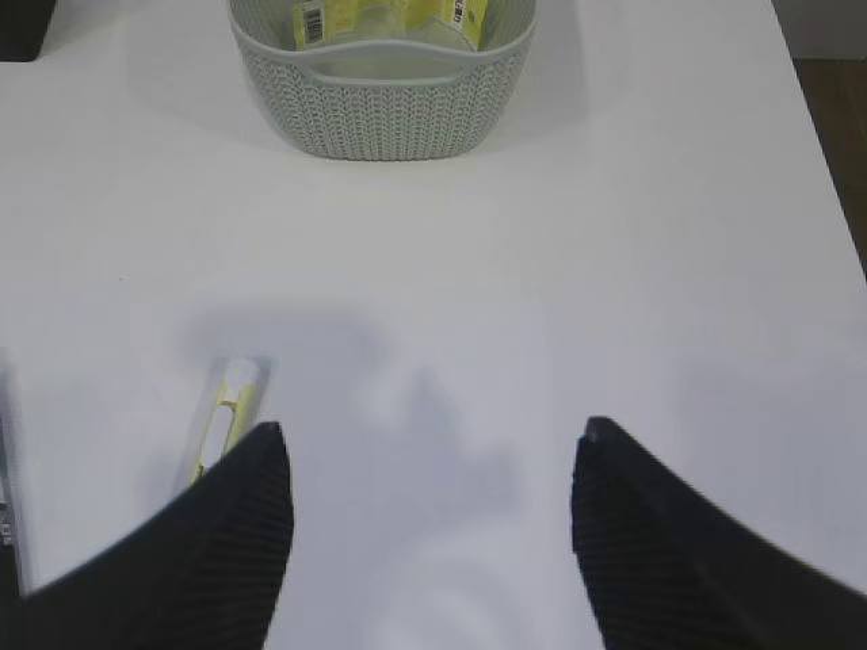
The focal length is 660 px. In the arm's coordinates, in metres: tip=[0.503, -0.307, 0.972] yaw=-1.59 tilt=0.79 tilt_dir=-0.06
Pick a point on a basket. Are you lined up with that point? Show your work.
Basket: at (335, 114)
Where the gripper would land if lowered vertically: (409, 509)
Offset right in the picture ~ -0.037 m
Offset up in the picture ~ 0.188 m
Picture right, in the arm's axes = (cos(yaw), sin(yaw)) = (cos(-1.59), sin(-1.59)) = (-0.019, -1.000)
Picture up, in the arm's axes = (-sin(yaw), cos(yaw)) = (1.000, -0.019)
Move = offset right * picture right + offset up * picture up = -0.037 * (-0.019, -1.000) + 0.188 * (1.000, -0.019) = (0.189, 0.033) m
New position = tip + move = (0.503, -0.307) + (0.189, 0.033) = (0.692, -0.274) m
Distance to move = sqrt(0.189**2 + 0.033**2) = 0.192 m
Lined up (within 0.02 m)? 0.192 >= 0.02, so no
